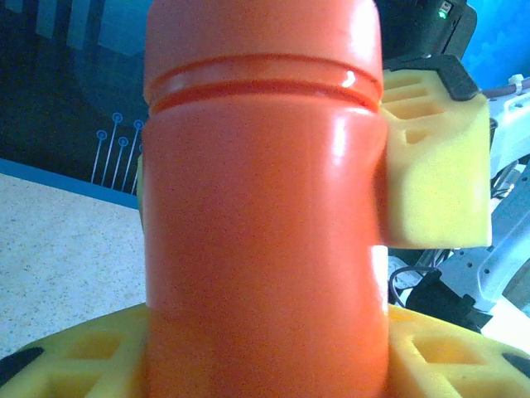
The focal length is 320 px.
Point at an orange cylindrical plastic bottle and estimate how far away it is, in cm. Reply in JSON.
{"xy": [266, 130], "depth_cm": 4.6}
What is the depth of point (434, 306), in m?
0.40
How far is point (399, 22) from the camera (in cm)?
17.5
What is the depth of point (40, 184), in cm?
52.3
